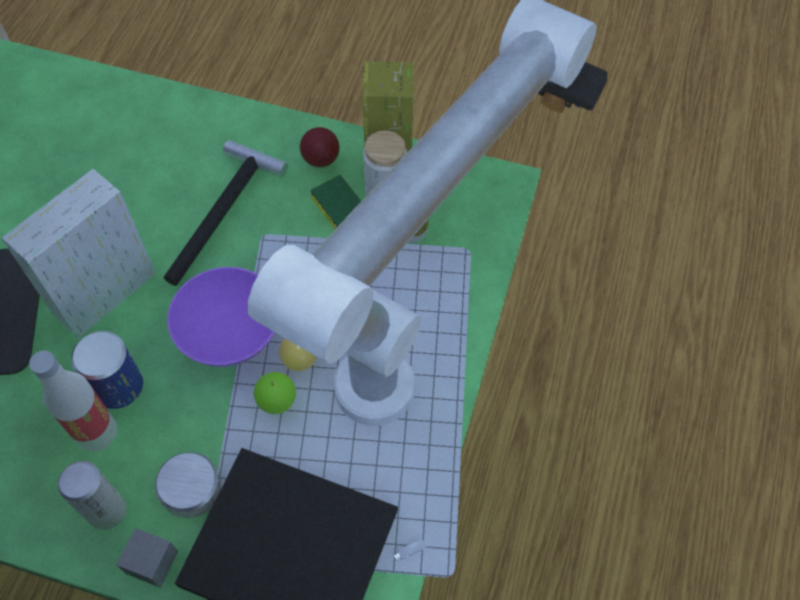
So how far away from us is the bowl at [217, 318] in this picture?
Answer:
It's 1.40 meters away.
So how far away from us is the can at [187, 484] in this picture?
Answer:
It's 1.24 meters away.
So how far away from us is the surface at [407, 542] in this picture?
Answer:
It's 1.24 meters away.
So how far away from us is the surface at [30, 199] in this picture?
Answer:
It's 1.52 meters away.
